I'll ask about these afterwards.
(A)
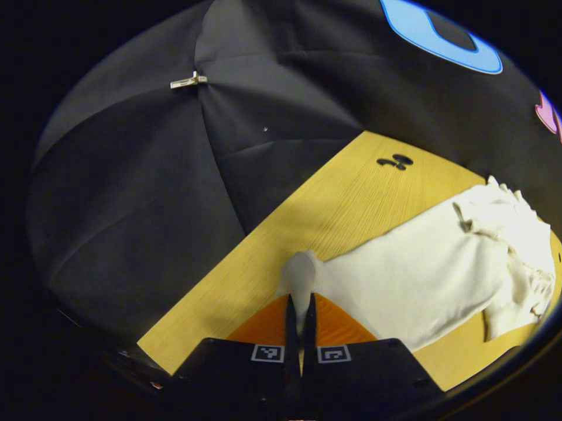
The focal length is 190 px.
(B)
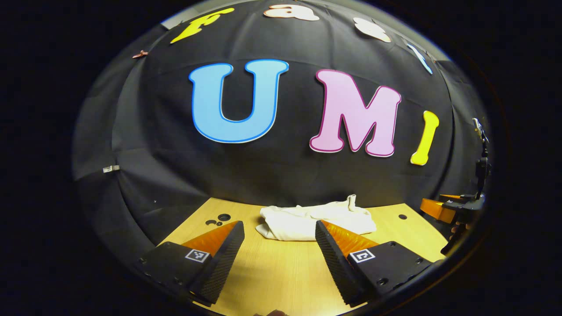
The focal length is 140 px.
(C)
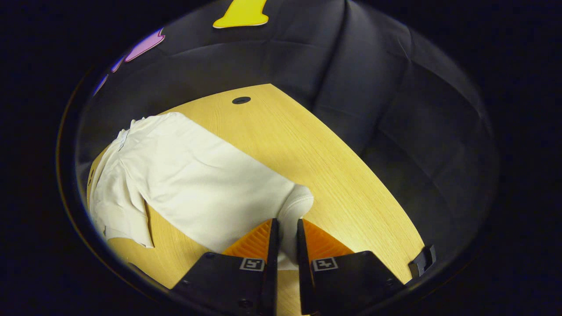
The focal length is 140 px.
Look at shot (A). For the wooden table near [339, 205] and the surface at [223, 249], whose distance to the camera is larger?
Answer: The surface at [223, 249]
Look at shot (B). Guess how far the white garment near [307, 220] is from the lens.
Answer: 17.4 inches
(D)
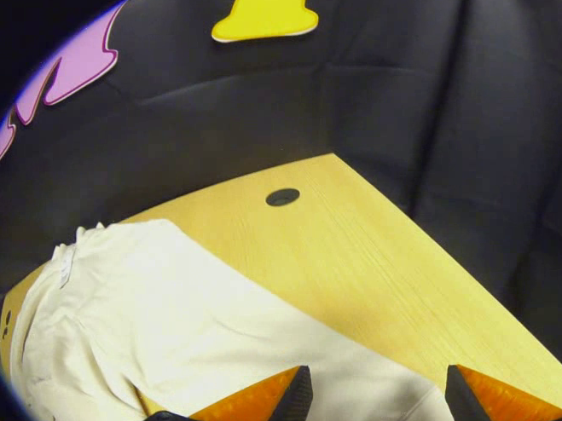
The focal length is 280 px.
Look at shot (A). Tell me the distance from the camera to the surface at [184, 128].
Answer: 15.3 inches
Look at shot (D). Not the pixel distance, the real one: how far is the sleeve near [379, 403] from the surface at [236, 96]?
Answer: 19.0 inches
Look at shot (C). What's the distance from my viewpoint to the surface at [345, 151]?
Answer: 8.3 inches
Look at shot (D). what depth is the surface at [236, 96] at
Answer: 16.4 inches
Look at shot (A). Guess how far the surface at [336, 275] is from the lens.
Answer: 7.7 inches
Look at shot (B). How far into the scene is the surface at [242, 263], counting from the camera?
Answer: 10.9 inches
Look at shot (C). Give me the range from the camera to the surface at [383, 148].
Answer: 15.8 inches
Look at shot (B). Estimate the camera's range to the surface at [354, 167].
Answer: 19.0 inches
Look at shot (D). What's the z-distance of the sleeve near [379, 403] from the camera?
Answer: 5.3 inches
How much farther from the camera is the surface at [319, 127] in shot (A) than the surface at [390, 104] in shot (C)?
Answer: 6.9 inches
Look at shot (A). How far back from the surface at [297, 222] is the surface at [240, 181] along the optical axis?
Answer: 11.1 inches
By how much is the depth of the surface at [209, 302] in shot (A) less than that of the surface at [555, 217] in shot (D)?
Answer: 3.3 inches
